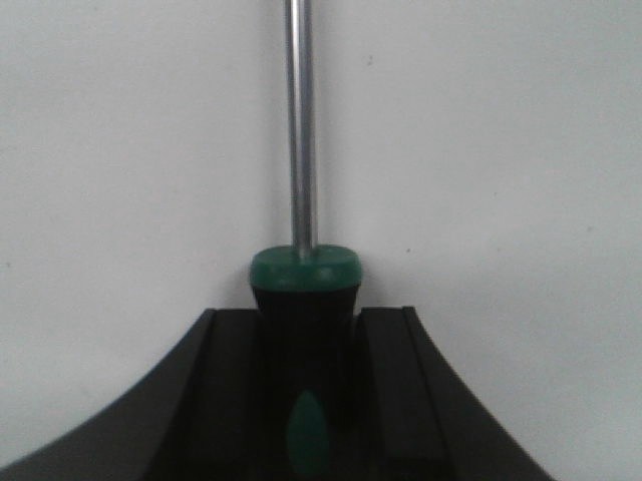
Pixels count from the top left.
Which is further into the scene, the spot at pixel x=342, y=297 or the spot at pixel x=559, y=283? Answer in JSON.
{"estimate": "spot at pixel x=559, y=283"}
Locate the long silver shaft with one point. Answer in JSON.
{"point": [303, 165]}
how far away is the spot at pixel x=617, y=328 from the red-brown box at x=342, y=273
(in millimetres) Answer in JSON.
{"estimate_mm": null}
